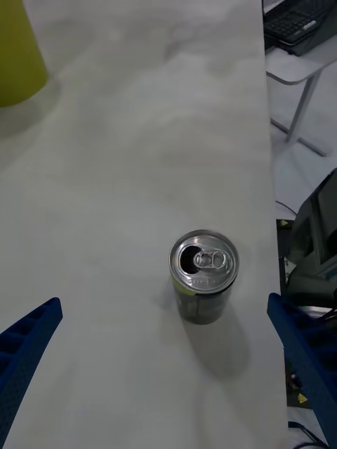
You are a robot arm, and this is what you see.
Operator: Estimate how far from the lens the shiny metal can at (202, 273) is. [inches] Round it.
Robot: 8
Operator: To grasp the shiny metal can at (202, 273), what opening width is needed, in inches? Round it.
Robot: 2
